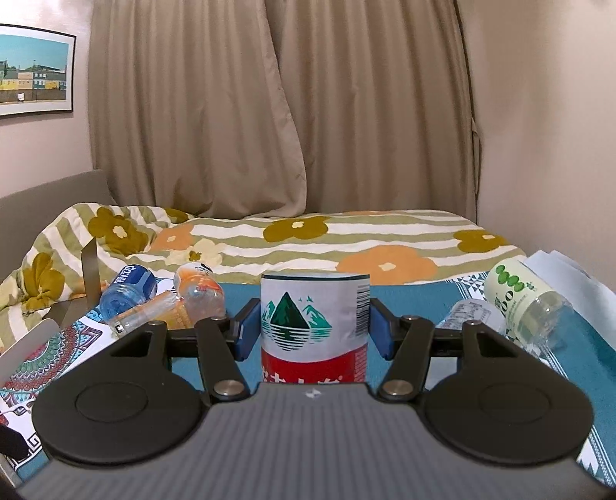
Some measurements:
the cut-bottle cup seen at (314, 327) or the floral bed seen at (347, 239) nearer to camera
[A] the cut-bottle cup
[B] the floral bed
A
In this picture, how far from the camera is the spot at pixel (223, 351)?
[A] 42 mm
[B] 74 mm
B
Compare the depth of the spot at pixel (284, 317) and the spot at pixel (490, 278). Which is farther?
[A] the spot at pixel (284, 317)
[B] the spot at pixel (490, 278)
B
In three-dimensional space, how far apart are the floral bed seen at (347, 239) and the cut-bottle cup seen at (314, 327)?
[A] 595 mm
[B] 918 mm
B
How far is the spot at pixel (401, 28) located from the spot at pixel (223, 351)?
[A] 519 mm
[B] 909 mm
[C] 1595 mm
C
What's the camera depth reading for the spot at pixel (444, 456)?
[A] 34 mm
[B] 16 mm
A
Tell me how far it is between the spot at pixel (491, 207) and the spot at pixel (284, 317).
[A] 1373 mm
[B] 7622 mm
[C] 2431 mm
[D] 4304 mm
A
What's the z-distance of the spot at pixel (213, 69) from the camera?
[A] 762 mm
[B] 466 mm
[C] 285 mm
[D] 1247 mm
D
